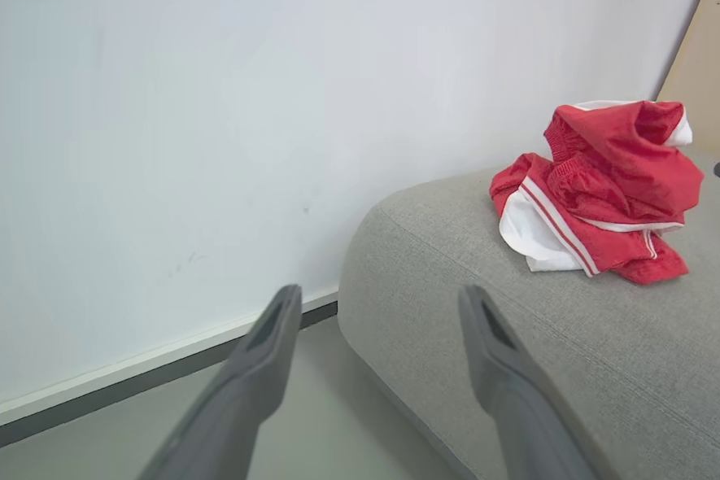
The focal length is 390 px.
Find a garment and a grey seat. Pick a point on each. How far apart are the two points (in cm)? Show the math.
Garment: pixel (591, 204), depth ≈ 39.0 cm
Grey seat: pixel (692, 361), depth ≈ 33.5 cm
Gap in the image plane ≈ 16.1 cm
Depth gap = 39.0 - 33.5 = 5.5 cm
Straight-line distance = √(gap in the image plane² + depth gap²) = √(16.1² + 5.5²) = 17.0 cm
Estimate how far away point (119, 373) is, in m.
0.546
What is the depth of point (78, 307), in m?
0.479
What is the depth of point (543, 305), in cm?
39.0
